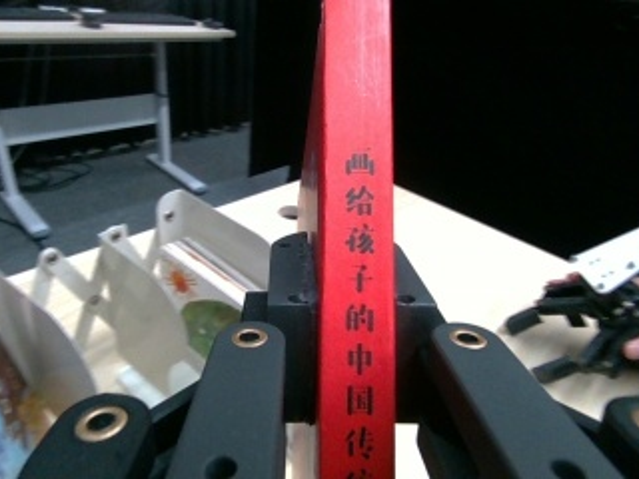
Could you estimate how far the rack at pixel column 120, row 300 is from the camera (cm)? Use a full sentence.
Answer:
The estimated depth of the rack at pixel column 120, row 300 from the camera is 34 centimeters.
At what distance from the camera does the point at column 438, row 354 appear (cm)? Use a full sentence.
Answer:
The point at column 438, row 354 has a depth from the camera of 7 centimeters.
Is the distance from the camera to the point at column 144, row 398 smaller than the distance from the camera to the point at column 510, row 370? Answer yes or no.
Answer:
No.
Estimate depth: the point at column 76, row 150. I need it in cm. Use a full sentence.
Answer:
The camera depth at the point at column 76, row 150 is 216 centimeters.
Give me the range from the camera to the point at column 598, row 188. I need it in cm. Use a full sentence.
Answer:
The point at column 598, row 188 sits 107 centimeters from the camera.
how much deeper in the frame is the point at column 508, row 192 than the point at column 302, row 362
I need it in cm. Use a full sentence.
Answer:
The point at column 508, row 192 sits deeper in the scene than the point at column 302, row 362, by 117 centimeters.
